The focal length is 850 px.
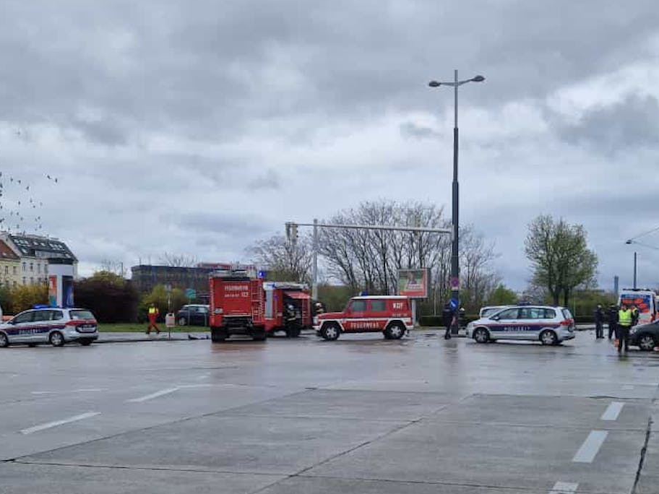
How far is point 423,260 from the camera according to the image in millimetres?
67217

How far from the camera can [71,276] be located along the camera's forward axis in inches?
1835

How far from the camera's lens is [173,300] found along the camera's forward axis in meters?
71.6

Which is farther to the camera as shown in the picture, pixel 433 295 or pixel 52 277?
pixel 433 295

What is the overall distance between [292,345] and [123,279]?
38.9m

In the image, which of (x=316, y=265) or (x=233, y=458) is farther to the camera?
(x=316, y=265)

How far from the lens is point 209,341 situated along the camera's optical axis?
36.5m

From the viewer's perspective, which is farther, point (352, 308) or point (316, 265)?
point (316, 265)

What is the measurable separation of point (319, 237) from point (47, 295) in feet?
67.3

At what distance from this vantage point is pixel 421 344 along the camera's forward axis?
3111cm

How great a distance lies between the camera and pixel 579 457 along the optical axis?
8140mm

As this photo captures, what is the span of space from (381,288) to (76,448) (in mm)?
59133

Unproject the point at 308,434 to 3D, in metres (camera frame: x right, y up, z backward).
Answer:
(-0.24, -2.18, -9.94)

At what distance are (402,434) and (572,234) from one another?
6427cm

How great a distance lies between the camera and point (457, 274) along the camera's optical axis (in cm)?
3583

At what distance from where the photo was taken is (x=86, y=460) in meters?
8.69

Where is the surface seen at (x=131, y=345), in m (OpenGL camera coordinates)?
(-7.50, -3.78, -33.63)

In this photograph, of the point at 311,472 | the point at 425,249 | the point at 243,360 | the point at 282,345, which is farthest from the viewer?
the point at 425,249

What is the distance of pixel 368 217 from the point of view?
224 feet

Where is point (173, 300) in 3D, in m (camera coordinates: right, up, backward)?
(-12.64, -4.42, -71.56)

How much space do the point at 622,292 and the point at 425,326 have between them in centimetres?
1519

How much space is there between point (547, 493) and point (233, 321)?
97.4 ft

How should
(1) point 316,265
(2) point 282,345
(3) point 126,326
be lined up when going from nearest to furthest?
(2) point 282,345 → (1) point 316,265 → (3) point 126,326
